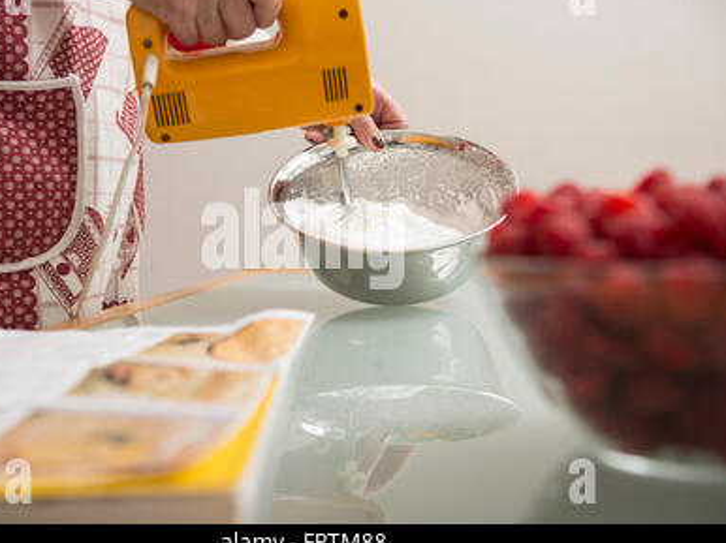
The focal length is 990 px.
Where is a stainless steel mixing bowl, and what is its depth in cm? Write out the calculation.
Pixel: (410, 183)
Edges: (281, 220), (516, 188)
Apparent size = √((516 - 281)² + (220 - 188)²) = 237 px
Real size ≈ 20.5 cm
Depth = focal length · real size / apparent size = 990 · 20.5 / 237 = 85.6 cm
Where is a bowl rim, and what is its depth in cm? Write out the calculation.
Pixel: (390, 139)
Edges: (268, 192), (518, 179)
Apparent size = √((518 - 268)² + (192 - 179)²) = 250 px
Real size ≈ 22.5 cm
Depth = focal length · real size / apparent size = 990 · 22.5 / 250 = 89.1 cm
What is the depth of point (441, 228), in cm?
82.9
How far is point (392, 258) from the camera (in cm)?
79.5
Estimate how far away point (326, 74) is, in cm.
82.9
